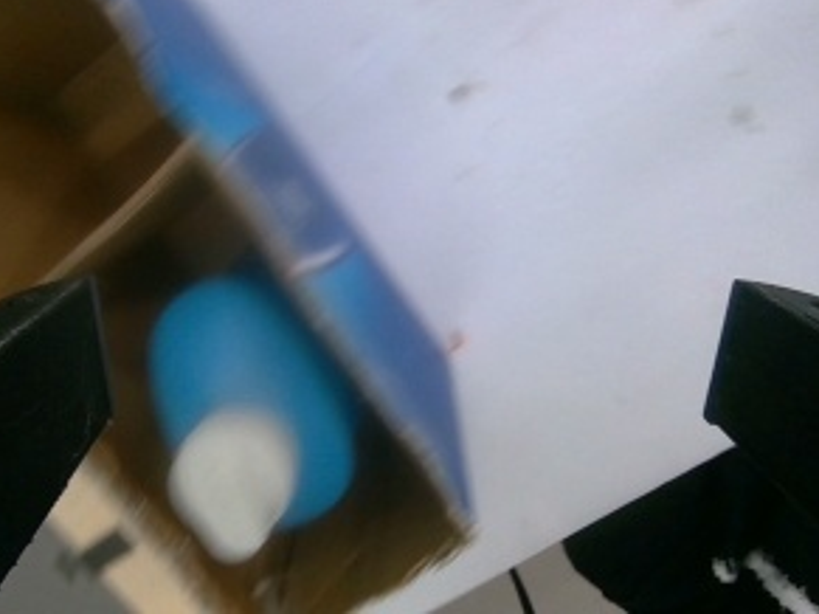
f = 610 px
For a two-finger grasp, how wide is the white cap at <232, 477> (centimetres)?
Approx. 3.2 centimetres.
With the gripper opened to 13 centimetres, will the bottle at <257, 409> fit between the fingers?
Yes.
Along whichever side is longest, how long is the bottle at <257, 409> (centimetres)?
Approx. 8.2 centimetres.
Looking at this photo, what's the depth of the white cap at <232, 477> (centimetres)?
Approx. 15.6 centimetres.
